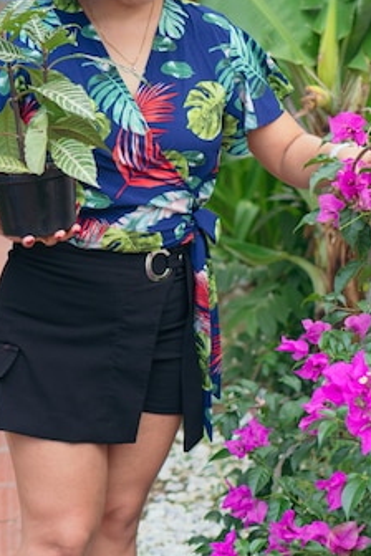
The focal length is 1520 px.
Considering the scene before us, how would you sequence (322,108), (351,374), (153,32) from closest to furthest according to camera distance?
(351,374) < (153,32) < (322,108)

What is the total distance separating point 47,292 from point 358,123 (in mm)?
673

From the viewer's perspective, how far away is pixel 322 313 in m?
5.18

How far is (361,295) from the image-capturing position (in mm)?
4648

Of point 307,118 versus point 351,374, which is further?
point 307,118

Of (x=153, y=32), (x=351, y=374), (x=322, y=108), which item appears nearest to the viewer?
(x=351, y=374)

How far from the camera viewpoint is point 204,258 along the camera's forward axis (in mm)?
3028

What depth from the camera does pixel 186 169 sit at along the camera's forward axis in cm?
291

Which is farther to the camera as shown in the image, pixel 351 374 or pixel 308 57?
pixel 308 57

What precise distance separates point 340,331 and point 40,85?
769mm

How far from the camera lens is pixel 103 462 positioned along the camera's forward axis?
9.85 feet

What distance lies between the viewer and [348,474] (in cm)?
275

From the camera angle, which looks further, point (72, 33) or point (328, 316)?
point (328, 316)

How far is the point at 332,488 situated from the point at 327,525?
0.22 m

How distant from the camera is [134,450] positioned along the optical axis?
10.0 feet

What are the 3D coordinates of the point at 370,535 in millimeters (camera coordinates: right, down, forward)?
(353, 491, 2926)

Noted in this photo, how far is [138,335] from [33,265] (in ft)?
0.79

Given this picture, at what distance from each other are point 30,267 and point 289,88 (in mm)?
702

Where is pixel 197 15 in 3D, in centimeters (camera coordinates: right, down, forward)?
(2, -53, 303)

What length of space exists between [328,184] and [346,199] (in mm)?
114

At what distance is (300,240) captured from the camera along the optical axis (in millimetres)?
5650

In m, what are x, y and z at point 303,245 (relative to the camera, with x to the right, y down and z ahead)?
(0.44, -0.12, 5.65)

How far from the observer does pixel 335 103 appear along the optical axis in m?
4.97
